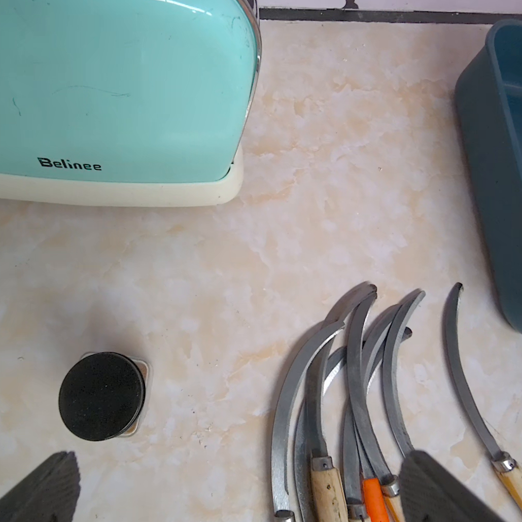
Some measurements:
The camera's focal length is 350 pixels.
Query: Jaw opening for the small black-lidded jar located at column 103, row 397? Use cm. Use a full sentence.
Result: To grasp the small black-lidded jar located at column 103, row 397, the gripper must open about 4.3 cm.
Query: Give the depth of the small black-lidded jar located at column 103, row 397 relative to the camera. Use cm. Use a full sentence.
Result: The estimated depth of the small black-lidded jar located at column 103, row 397 from the camera is 17.9 cm.
